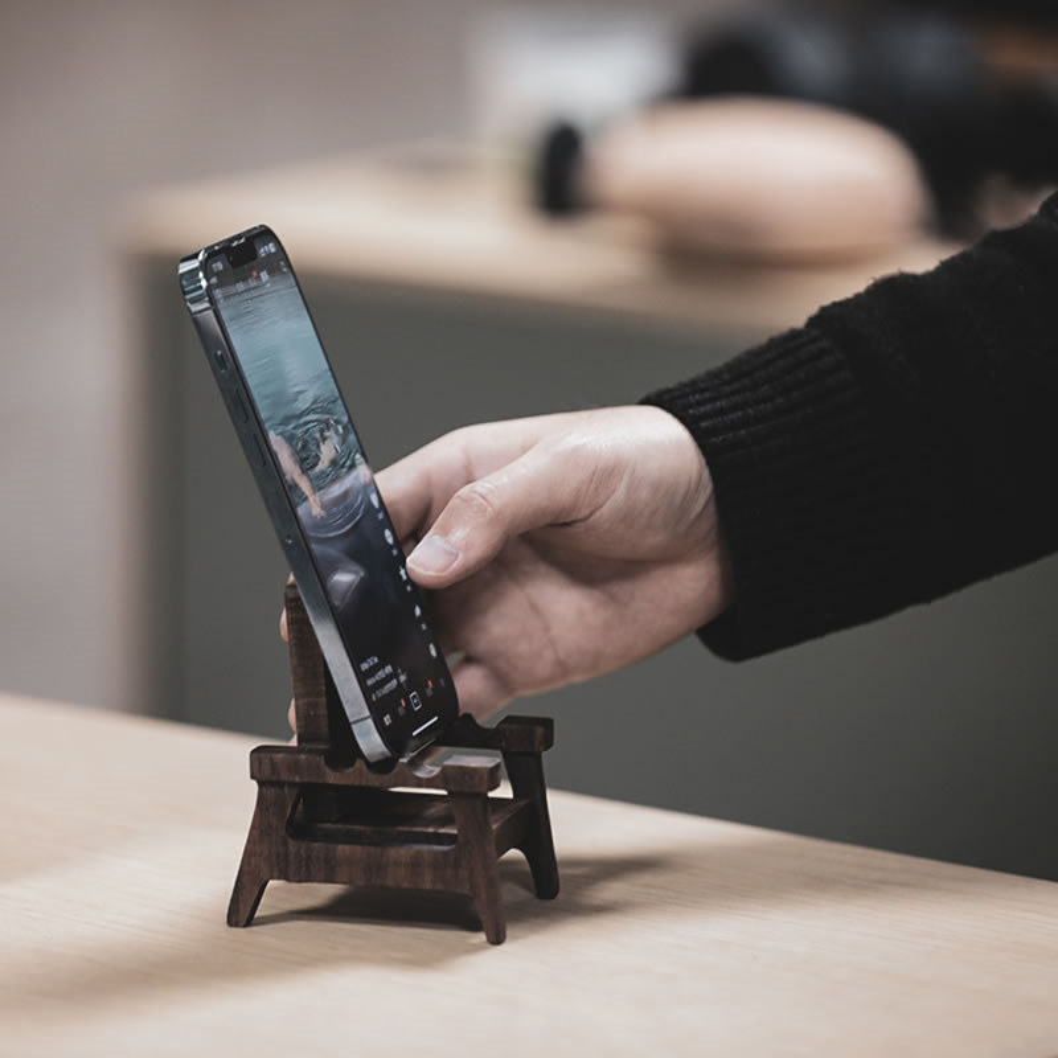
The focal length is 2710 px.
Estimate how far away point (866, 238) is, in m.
1.44
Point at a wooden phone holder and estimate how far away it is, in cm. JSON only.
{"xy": [384, 816], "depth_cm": 73.6}
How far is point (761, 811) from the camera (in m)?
1.26
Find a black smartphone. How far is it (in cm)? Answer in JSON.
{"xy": [319, 492], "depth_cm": 71.3}
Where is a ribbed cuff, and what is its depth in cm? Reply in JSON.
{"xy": [791, 492], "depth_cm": 82.3}
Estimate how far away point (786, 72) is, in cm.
164.7
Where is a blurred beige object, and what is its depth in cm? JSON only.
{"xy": [761, 180], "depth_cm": 141.3}
